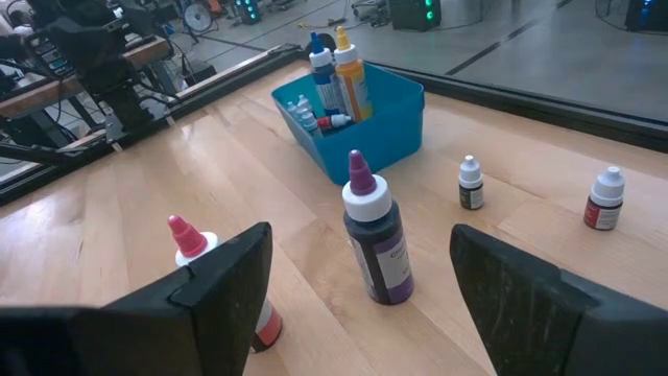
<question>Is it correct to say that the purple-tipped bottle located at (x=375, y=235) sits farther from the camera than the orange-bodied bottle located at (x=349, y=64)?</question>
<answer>no</answer>
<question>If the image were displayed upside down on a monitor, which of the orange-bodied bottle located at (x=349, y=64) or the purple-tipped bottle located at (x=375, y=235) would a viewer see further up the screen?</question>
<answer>the purple-tipped bottle</answer>
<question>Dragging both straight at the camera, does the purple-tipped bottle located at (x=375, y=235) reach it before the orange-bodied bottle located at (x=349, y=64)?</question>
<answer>yes</answer>
